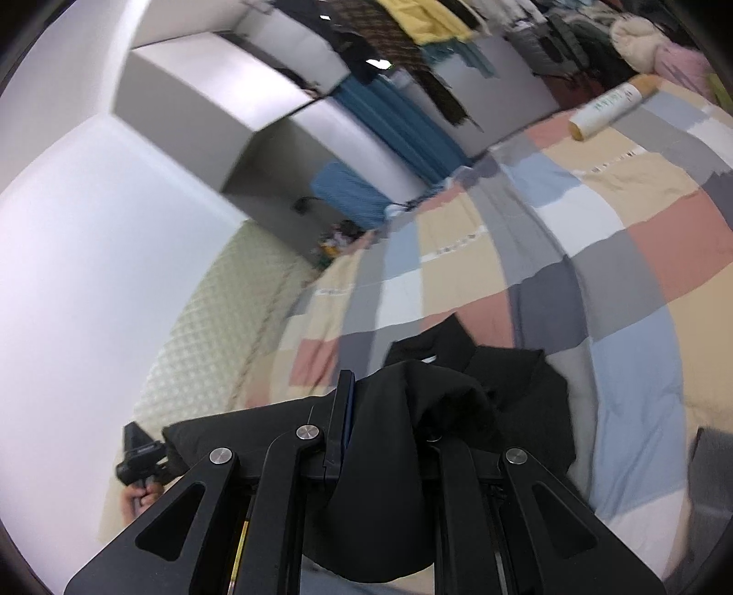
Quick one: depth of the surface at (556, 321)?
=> 38.2 centimeters
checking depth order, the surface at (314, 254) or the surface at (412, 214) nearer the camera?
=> the surface at (412, 214)
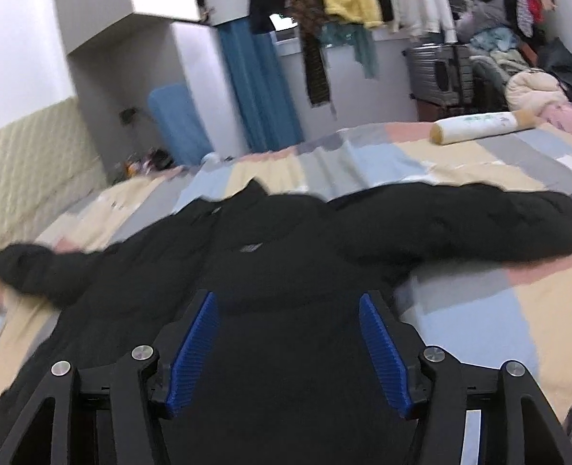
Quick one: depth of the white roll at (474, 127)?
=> 68.2 centimeters
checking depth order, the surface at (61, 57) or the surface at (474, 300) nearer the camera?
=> the surface at (474, 300)
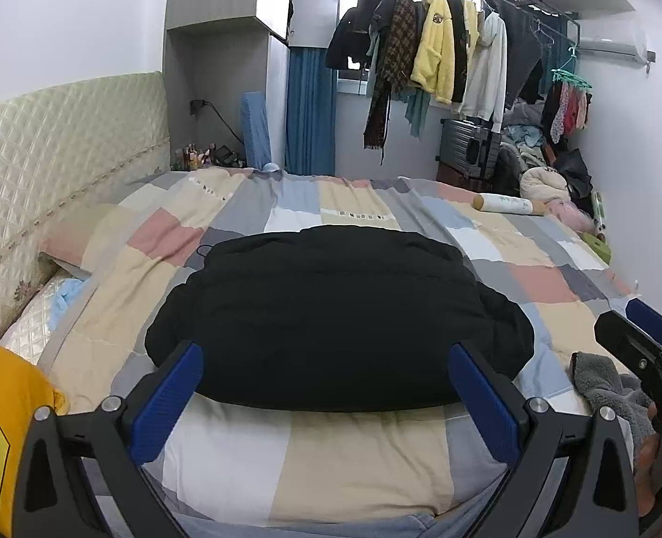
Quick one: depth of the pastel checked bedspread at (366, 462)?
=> 31.2 centimeters
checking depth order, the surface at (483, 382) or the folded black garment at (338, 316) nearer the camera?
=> the surface at (483, 382)
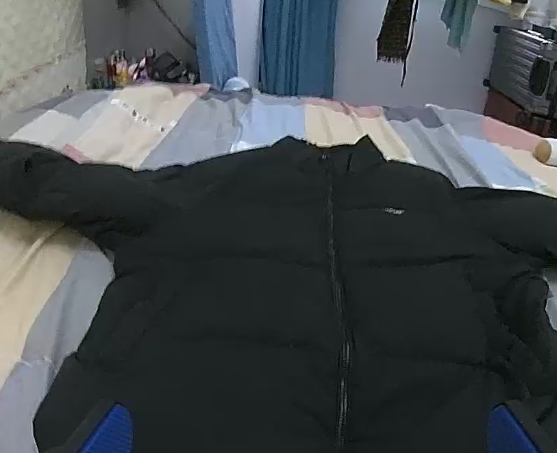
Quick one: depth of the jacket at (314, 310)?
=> 45.4 centimeters
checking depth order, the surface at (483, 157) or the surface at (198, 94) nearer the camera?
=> the surface at (483, 157)
